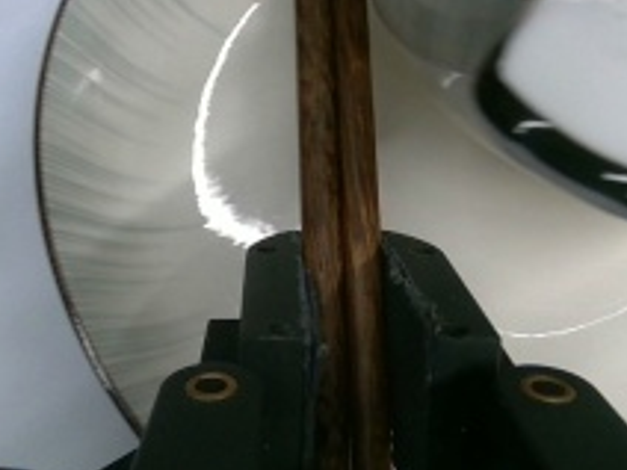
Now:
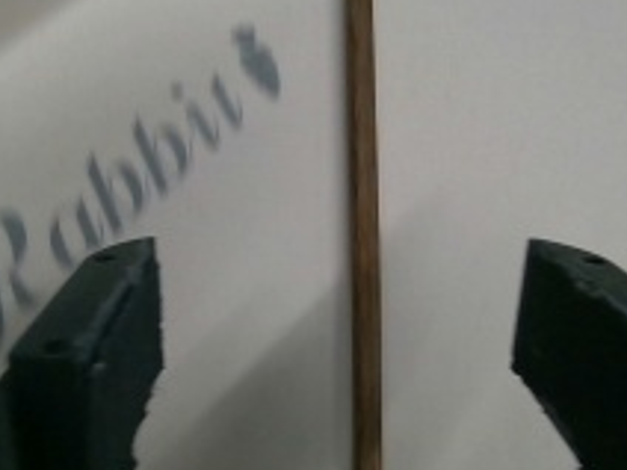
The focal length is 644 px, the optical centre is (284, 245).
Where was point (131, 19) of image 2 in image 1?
out of view
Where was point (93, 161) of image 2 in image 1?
out of view
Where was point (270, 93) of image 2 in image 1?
out of view
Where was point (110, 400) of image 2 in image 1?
on the gripper
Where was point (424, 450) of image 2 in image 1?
out of view
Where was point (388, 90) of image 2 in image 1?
out of view
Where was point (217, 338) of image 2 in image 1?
out of view
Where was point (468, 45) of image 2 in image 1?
out of view
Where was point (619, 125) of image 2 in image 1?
out of view
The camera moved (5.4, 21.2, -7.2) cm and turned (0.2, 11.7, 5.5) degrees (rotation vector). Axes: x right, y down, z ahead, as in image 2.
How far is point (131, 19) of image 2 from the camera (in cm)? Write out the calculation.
Match in image 1: out of view, so can't triangulate
Estimated depth ≈ 15.9 cm
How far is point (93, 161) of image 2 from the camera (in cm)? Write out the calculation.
Match in image 1: out of view, so can't triangulate
Estimated depth ≈ 14.5 cm
